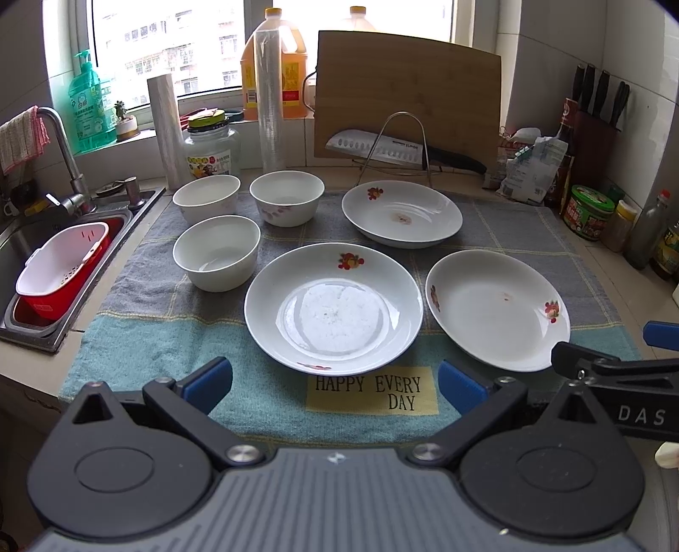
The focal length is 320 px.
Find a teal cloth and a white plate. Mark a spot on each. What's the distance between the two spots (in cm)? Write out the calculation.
Teal cloth: pixel (154, 326), depth: about 32.3 cm
White plate: pixel (331, 309), depth: about 34.3 cm
Offset across the image: about 20.8 cm
Depth offset = 34.3 - 32.3 = 2.0 cm
Total distance = sqrt(offset across the image^2 + depth offset^2) = sqrt(20.8^2 + 2.0^2) = 20.9 cm
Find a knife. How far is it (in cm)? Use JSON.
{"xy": [354, 142], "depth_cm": 51.8}
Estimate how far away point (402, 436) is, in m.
0.243
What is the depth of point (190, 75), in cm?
61.7
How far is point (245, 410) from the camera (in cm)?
25.4
